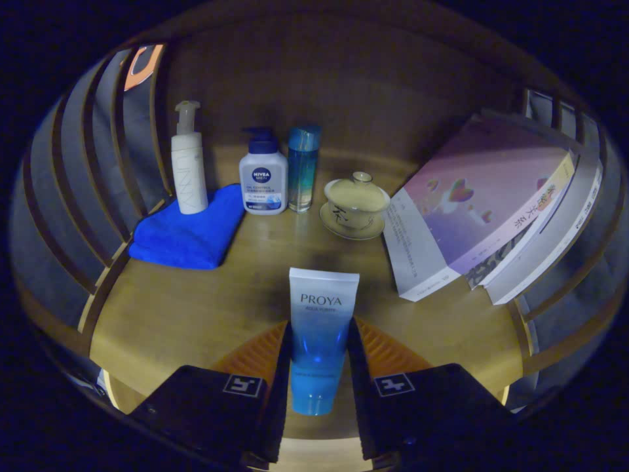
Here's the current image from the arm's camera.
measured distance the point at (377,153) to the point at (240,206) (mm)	199
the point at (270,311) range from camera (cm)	17
